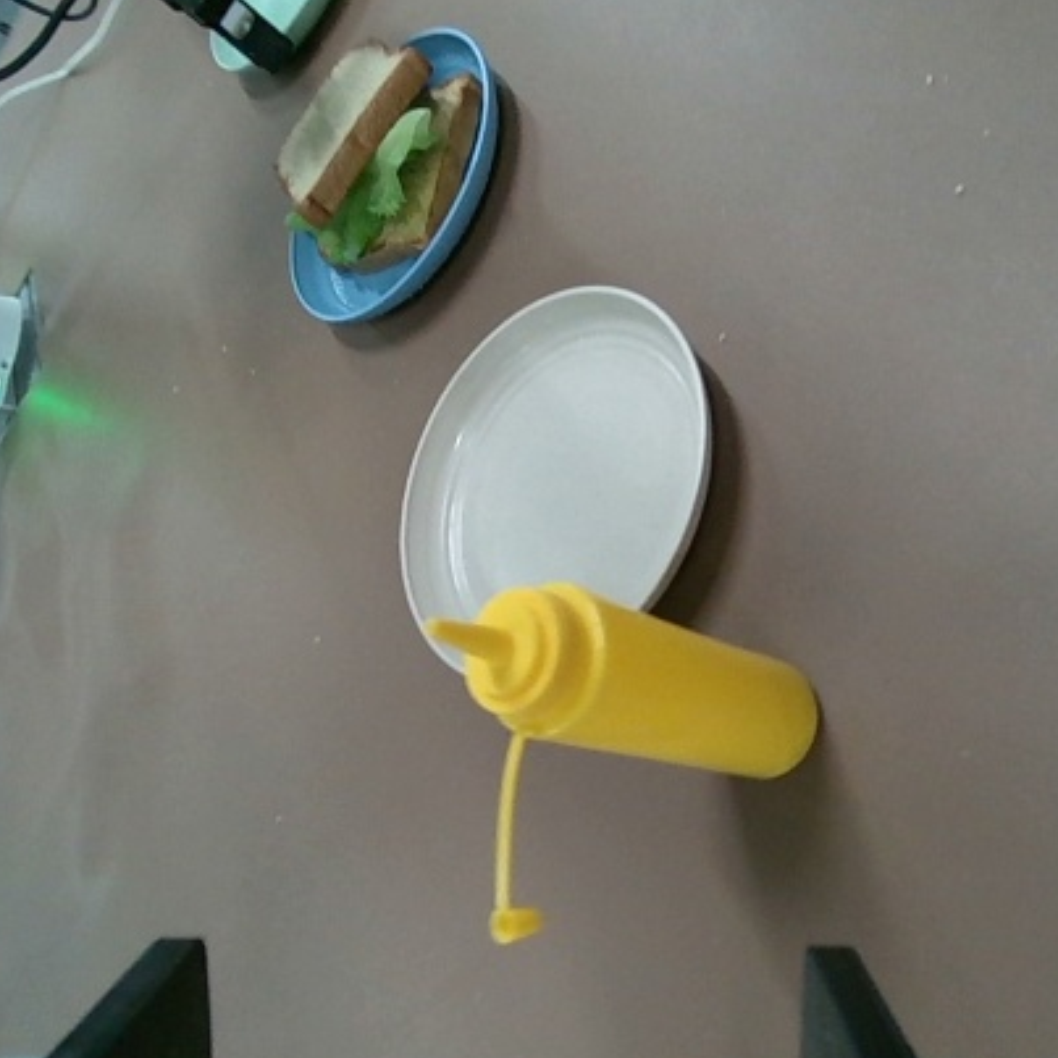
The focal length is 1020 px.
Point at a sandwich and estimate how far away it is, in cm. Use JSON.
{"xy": [374, 158], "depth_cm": 64.9}
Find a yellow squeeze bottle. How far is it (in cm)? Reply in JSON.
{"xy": [578, 670], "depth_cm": 29.3}
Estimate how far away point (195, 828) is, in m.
0.666
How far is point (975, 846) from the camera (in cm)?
33.7
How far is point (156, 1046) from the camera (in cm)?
13.1
